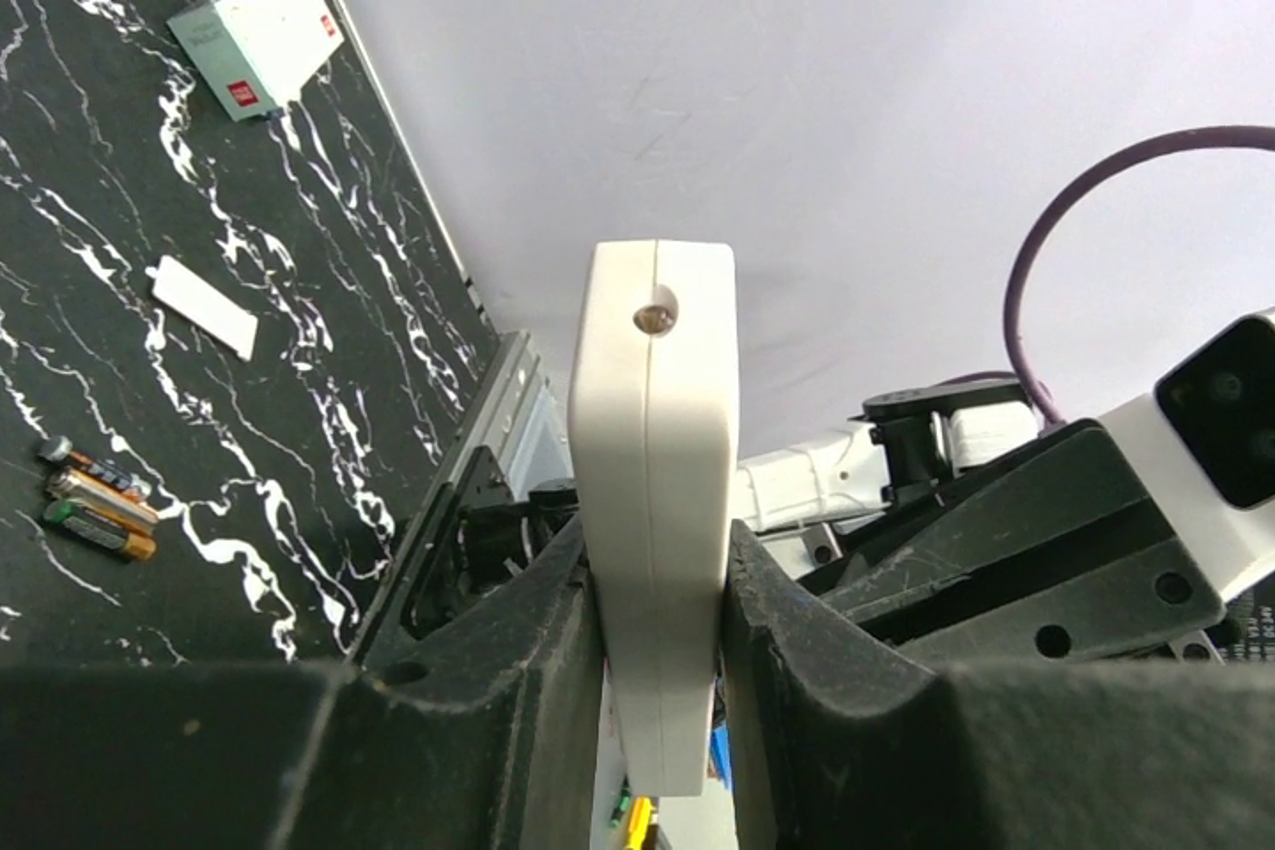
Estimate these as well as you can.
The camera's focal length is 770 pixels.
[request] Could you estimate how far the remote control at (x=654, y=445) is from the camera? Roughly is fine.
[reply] Approximately 3in
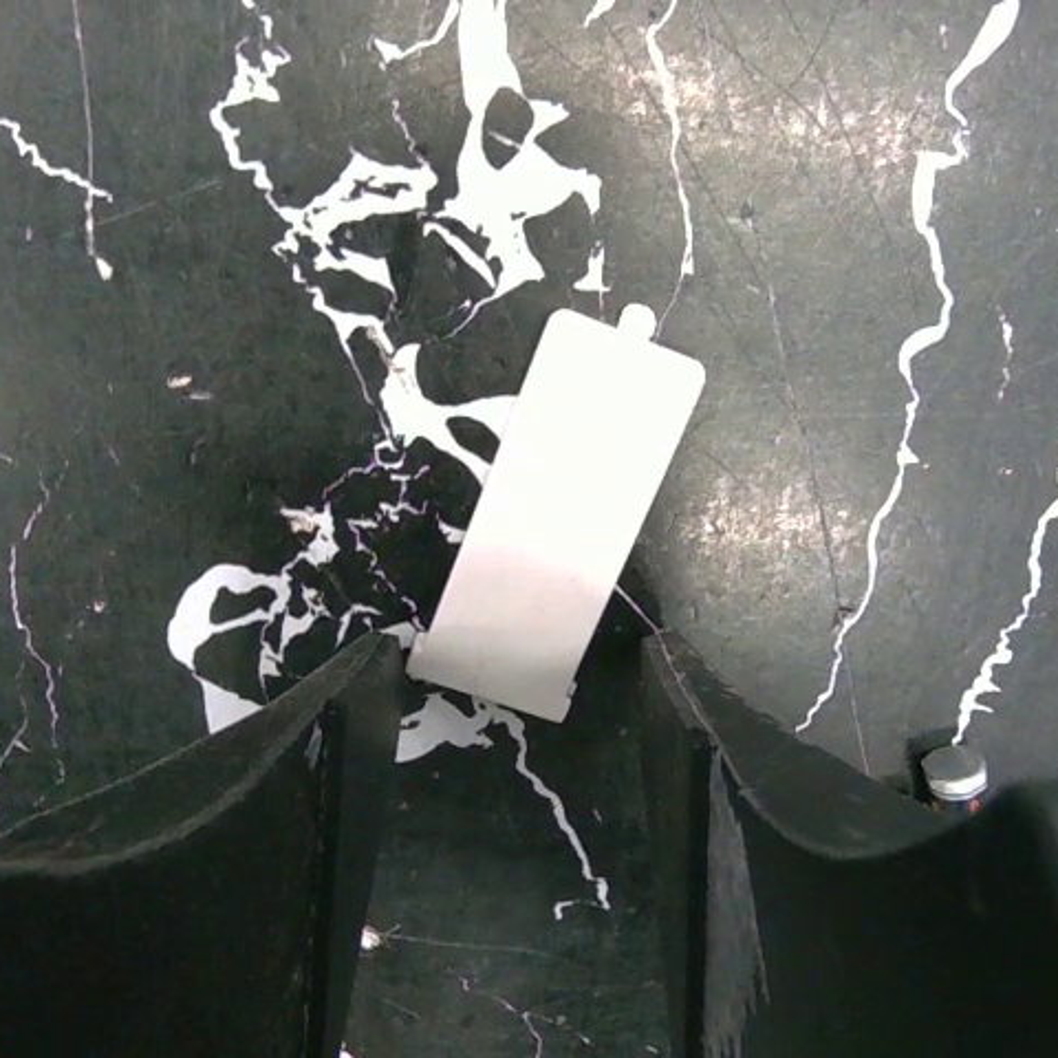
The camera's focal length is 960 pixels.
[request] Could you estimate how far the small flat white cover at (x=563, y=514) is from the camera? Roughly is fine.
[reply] Approximately 6in
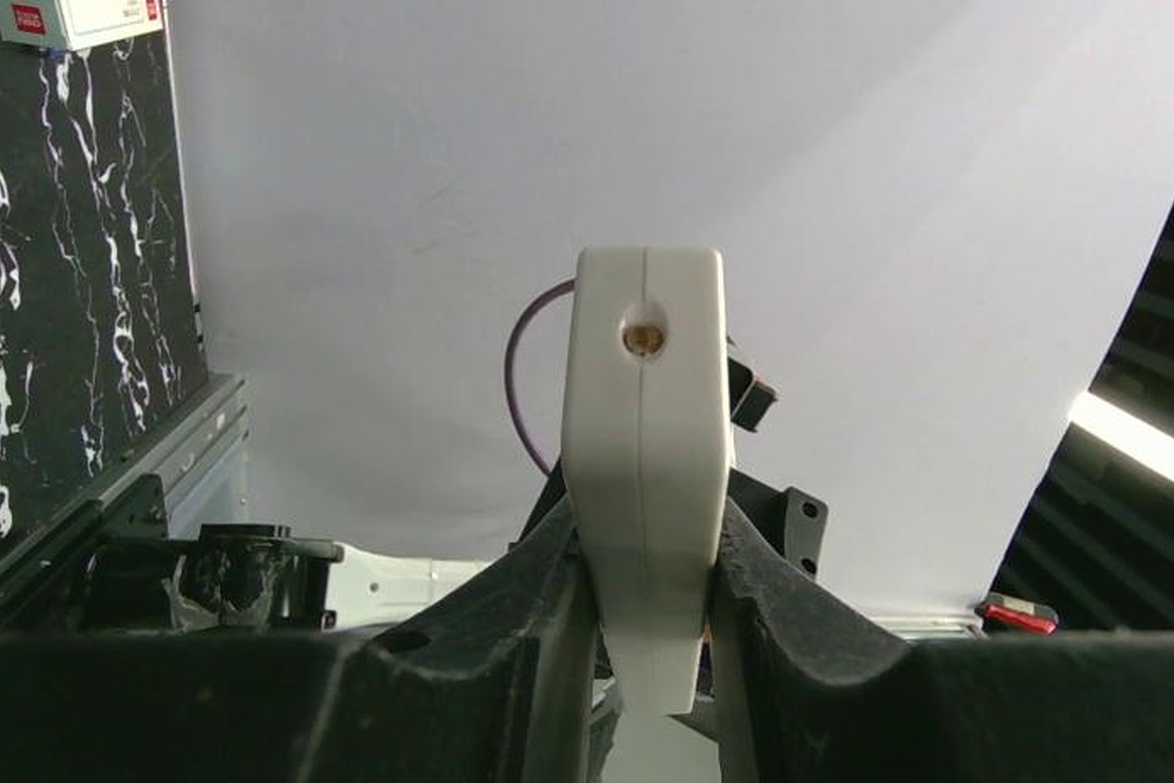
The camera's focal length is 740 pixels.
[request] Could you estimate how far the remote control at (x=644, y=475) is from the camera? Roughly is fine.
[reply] Approximately 3in
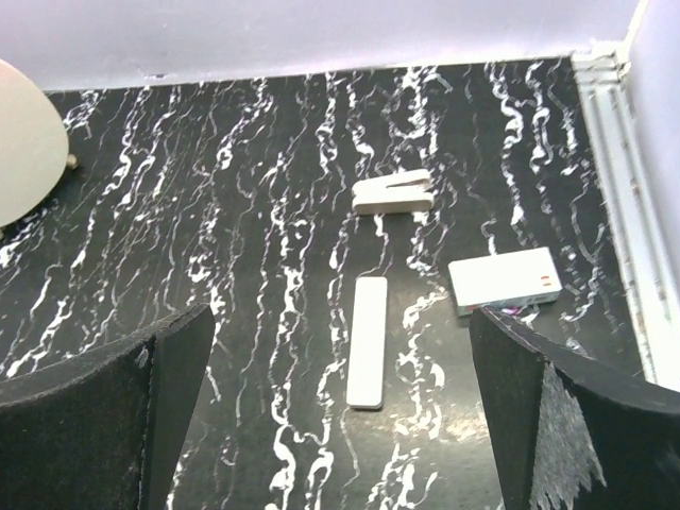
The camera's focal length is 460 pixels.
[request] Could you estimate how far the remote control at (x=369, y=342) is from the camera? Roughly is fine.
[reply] Approximately 20in
